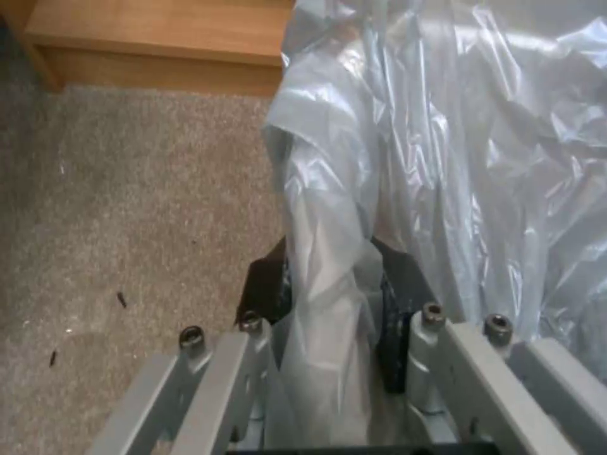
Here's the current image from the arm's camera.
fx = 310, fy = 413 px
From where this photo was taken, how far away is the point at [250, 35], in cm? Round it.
The camera is 40 centimeters from the point at [250, 35].
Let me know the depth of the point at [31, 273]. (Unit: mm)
Close to 334 millimeters.
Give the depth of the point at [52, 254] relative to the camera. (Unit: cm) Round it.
Close to 34 centimeters.
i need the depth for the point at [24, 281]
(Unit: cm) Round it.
Its depth is about 33 centimeters.
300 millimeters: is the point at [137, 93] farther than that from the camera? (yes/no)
yes
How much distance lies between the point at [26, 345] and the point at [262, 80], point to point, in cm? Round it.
I'd say 35 centimeters.
